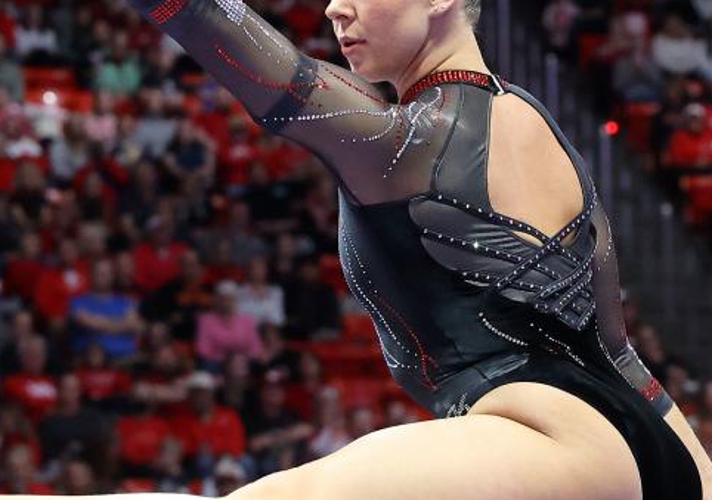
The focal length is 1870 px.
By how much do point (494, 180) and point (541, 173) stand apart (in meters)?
0.11

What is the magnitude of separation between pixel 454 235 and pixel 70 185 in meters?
9.42

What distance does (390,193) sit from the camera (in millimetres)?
3007

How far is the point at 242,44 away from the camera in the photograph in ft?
9.45

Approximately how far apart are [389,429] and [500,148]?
499mm

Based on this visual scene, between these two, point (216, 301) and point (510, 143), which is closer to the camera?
point (510, 143)

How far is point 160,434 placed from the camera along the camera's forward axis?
10204 mm

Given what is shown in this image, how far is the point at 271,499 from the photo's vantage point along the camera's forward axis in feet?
9.27

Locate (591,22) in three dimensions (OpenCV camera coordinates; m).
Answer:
(1.99, -1.92, 15.95)

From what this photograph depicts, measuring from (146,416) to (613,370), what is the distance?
23.7ft

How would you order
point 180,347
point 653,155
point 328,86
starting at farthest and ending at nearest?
point 653,155 > point 180,347 > point 328,86

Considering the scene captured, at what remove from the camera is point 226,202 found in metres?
12.3

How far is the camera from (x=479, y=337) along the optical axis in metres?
3.09

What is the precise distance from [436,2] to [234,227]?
8.86 meters

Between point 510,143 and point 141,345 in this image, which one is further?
point 141,345

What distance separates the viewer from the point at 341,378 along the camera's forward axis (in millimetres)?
11385

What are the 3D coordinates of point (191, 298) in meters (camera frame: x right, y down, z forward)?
(-1.01, 0.30, 11.41)

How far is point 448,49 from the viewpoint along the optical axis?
10.6 ft

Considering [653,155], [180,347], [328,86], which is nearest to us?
[328,86]

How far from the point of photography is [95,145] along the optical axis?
1241cm

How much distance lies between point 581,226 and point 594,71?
12.5 m

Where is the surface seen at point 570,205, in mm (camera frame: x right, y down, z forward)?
(359, -74, 3155)

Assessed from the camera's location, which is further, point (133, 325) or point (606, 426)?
point (133, 325)
